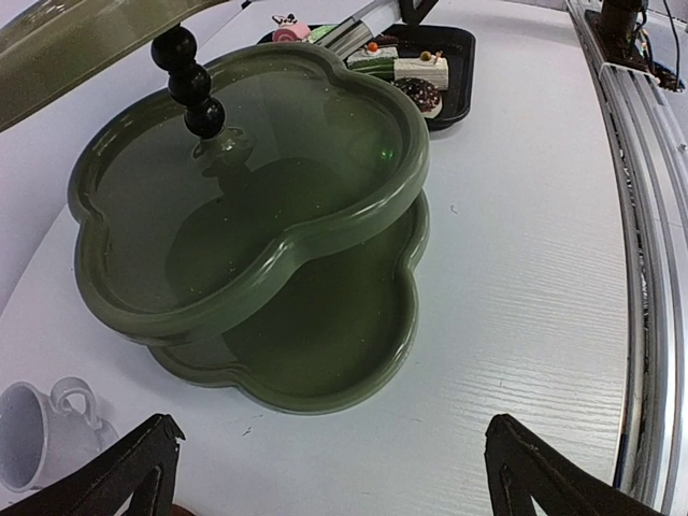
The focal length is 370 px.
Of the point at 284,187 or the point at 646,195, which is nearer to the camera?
the point at 284,187

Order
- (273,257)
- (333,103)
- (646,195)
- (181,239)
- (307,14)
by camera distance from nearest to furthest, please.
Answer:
(273,257) < (181,239) < (333,103) < (646,195) < (307,14)

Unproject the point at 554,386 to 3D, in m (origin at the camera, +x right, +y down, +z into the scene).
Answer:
(0.161, 0.098, 0.223)

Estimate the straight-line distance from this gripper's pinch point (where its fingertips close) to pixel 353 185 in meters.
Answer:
0.12

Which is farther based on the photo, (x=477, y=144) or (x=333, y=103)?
(x=477, y=144)

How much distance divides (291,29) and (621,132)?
48.3 centimetres

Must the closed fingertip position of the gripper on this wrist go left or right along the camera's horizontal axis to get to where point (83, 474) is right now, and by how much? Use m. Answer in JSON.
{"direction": "left", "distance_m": 0.053}

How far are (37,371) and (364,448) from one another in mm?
373

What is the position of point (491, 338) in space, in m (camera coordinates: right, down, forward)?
(0.118, 0.065, 0.253)

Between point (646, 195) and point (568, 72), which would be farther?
point (568, 72)

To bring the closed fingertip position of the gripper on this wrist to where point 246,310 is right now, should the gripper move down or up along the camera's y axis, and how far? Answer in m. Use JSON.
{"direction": "up", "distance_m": 0.028}

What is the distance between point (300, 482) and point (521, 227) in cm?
27.4

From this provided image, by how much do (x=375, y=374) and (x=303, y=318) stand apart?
7.3cm

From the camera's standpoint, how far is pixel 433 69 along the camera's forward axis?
0.39 metres

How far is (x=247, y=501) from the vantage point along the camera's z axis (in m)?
0.22

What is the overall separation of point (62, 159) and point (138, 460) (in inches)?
22.51

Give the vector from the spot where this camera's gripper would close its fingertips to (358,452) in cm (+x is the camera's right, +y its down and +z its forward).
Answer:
(1.7, 8.6, 13.6)

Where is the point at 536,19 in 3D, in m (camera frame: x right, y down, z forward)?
(0.358, -0.410, 0.490)

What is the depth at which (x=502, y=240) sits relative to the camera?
11.54 inches

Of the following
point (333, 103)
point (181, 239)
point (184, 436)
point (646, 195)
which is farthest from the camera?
point (646, 195)

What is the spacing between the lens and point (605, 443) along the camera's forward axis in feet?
0.62

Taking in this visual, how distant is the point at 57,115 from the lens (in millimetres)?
422

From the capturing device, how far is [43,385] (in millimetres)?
300

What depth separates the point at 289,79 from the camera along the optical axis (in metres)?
0.25

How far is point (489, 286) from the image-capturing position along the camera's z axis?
274 mm

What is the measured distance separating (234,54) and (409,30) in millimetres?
333

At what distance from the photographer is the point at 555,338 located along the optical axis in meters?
0.24
